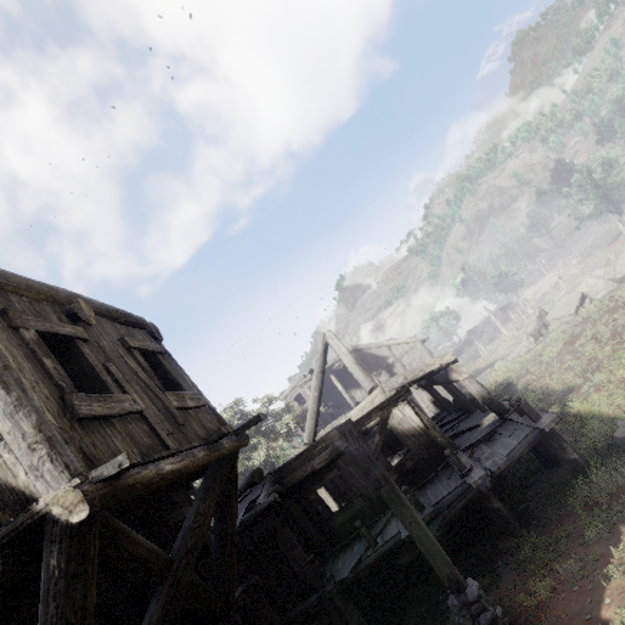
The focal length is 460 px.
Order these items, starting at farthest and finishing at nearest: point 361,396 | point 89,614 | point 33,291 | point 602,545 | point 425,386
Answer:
point 361,396 > point 425,386 > point 602,545 > point 33,291 > point 89,614

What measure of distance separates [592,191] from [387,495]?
181 feet

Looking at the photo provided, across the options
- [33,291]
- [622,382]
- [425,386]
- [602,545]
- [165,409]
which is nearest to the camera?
[33,291]

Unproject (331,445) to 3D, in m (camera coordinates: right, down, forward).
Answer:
(0.64, 4.22, 14.00)

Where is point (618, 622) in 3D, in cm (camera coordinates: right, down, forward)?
(426, 432, 575)

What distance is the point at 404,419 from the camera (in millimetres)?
13816

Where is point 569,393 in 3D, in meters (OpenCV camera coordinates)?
(9.93, 3.18, 16.92)

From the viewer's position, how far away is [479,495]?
10.9m

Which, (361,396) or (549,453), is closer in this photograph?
(549,453)

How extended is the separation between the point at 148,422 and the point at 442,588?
9425 mm

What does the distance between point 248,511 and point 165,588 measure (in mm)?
6976

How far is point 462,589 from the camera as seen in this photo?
24.3 ft

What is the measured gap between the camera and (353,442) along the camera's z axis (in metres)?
8.11

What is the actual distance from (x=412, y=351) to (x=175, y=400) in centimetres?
3241

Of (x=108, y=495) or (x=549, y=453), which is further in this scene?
(x=549, y=453)

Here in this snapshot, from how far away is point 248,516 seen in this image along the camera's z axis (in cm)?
1166

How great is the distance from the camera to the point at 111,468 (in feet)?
13.7

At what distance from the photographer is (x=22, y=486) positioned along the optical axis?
4.15m

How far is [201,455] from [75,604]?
276 centimetres

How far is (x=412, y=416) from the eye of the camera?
540 inches

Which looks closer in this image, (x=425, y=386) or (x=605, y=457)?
(x=605, y=457)

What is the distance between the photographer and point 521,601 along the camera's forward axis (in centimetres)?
800

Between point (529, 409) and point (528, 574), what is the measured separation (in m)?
4.02
